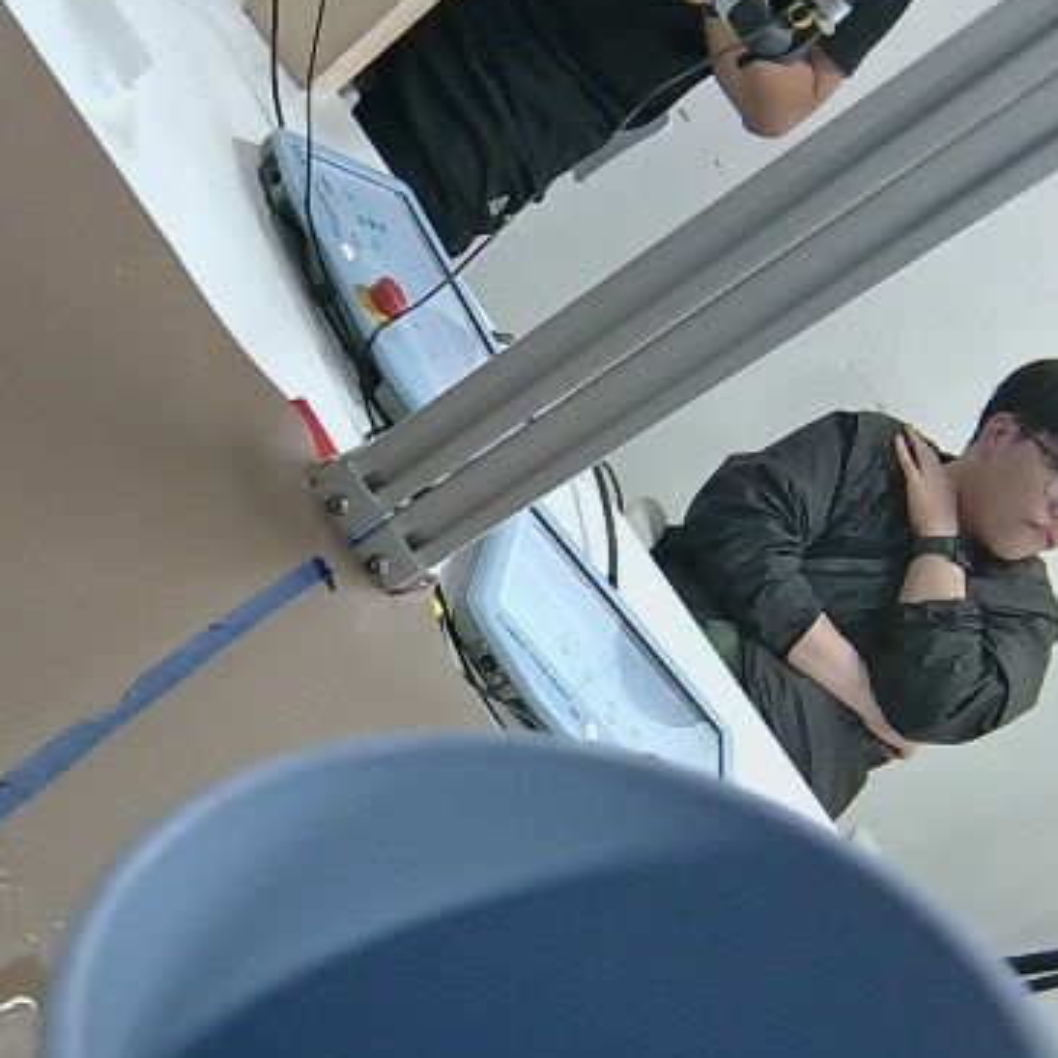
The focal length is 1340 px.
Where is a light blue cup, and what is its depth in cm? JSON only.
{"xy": [537, 1007], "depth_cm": 14.7}
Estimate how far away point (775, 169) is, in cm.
49.9
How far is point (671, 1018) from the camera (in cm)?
14.2
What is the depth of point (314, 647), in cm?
54.7
